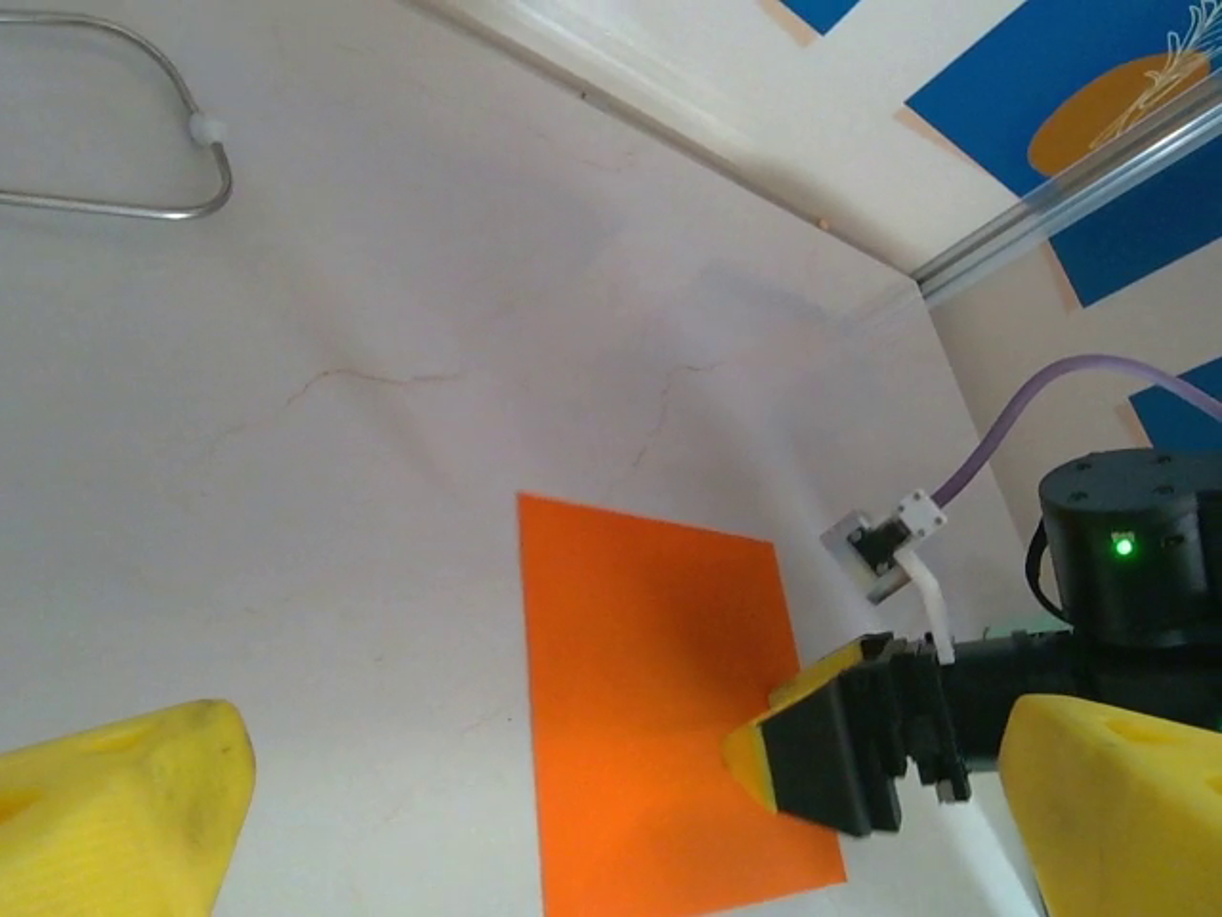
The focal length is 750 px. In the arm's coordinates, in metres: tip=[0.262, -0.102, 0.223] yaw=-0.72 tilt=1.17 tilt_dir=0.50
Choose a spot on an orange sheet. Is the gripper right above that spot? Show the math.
Orange sheet: at (659, 639)
Going straight down, the gripper lands at: (198, 871)
Offset right in the picture ≈ 0.193 m
Offset up in the picture ≈ 0.118 m
Picture right, in the arm's axes = (cos(yaw), sin(yaw)) = (cos(-0.72), sin(-0.72)) = (0.752, -0.659)
Picture up, in the arm's axes = (-sin(yaw), cos(yaw)) = (0.659, 0.752)
Move = offset right · picture right + offset up · picture up = 0.193 · (0.752, -0.659) + 0.118 · (0.659, 0.752) = (0.223, -0.038) m
Goal = tip + move = (0.262, -0.102) + (0.223, -0.038) = (0.485, -0.140) m
Distance to move = √(0.223² + (-0.038)²) = 0.226 m
Lined up (within 0.02 m)? 0.226 ≥ 0.02, so no
